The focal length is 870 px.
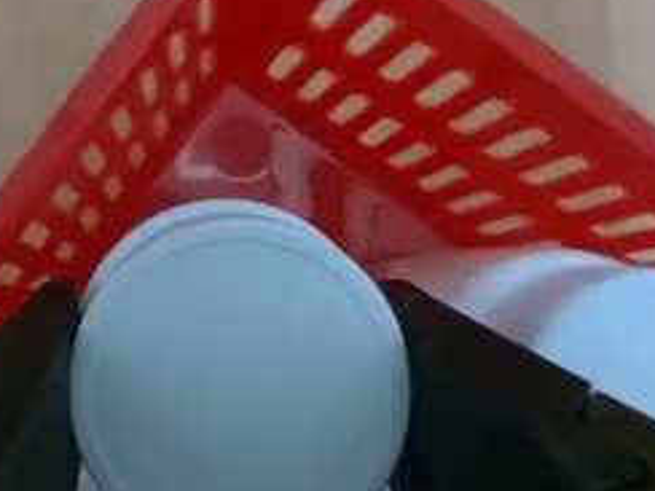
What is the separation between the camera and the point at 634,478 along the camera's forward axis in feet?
0.220

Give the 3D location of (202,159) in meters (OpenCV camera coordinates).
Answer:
(-0.024, -0.017, 0.167)

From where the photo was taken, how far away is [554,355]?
10.5 centimetres

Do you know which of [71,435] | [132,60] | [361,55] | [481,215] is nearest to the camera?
[71,435]

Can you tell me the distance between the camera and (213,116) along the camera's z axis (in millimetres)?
167

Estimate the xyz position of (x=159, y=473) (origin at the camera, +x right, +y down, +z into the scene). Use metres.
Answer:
(-0.018, 0.024, 0.090)

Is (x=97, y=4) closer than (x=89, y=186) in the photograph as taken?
No

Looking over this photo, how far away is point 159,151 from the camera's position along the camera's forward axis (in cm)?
15.3

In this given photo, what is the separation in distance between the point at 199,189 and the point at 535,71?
0.069 metres

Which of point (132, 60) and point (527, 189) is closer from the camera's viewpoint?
point (132, 60)

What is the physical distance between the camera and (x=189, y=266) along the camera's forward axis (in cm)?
9.2

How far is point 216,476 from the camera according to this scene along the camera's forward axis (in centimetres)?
9.1

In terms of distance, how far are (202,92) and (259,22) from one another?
0.019m

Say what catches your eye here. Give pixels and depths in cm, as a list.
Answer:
- round white cap (242, 393): 9.2 cm

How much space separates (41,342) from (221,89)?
0.303ft

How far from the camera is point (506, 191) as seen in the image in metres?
0.154

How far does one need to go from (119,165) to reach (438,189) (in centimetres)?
6.0

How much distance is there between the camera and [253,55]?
0.511 feet
